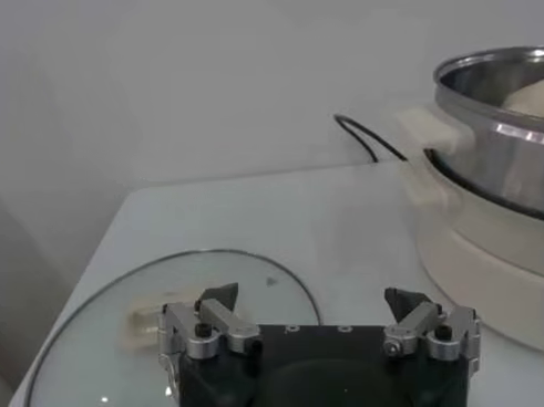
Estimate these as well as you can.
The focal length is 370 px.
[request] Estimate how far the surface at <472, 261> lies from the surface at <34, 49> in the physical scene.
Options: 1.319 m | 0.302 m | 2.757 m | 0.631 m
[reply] 0.631 m
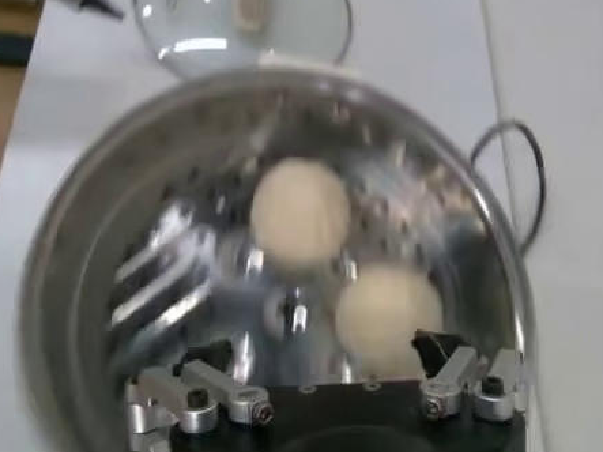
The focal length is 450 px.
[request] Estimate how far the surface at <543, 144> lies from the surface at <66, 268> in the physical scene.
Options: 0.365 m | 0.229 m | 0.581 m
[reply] 0.581 m
